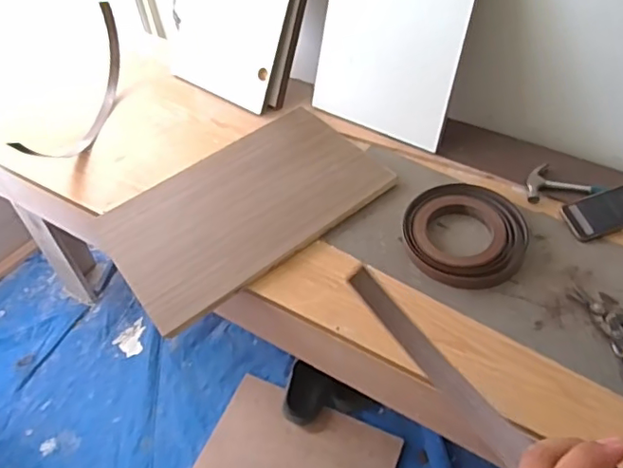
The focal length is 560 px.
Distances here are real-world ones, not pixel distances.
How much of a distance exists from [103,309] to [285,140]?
89.9 centimetres

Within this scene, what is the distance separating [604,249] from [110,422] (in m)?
1.302

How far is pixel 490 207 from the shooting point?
42.64 inches

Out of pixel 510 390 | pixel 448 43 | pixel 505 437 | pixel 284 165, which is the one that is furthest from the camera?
pixel 284 165

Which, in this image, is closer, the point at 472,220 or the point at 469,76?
the point at 472,220

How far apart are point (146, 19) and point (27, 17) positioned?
0.394 m

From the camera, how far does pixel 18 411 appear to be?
1664 millimetres

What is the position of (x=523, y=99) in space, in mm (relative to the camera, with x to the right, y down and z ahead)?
(491, -312, 1235)

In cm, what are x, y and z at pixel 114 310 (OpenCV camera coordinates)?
(-60.5, 22.3, 182.3)

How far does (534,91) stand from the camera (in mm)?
1208

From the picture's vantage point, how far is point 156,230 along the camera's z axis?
113.0 centimetres

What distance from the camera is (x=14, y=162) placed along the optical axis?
1.375m

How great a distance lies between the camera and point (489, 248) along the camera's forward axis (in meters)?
1.037

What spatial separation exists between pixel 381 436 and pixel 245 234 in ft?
2.259

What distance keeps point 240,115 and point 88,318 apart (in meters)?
0.855

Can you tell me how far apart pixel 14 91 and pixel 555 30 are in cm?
169.5

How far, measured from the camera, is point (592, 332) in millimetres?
929

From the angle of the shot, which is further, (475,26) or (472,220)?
(475,26)

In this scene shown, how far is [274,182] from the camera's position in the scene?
1207 millimetres

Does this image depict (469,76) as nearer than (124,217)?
No

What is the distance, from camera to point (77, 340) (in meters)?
1.768

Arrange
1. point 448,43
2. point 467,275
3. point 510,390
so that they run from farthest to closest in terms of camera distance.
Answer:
1. point 448,43
2. point 467,275
3. point 510,390

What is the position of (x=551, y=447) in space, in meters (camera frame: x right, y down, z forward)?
(0.140, 0.121, 0.340)
